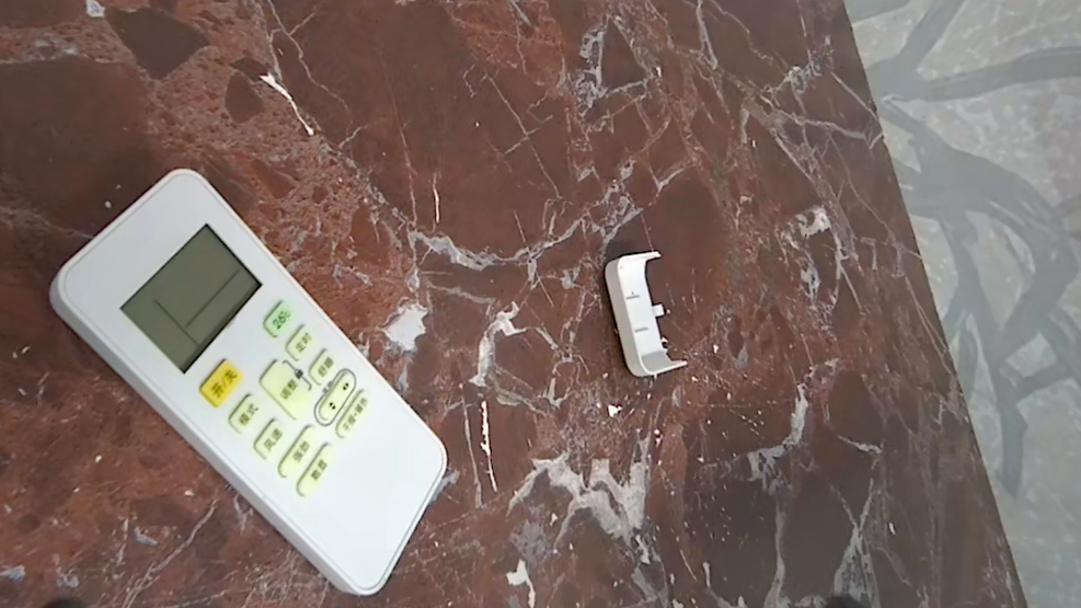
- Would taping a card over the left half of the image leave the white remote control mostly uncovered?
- no
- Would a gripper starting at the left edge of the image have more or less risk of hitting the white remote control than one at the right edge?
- more
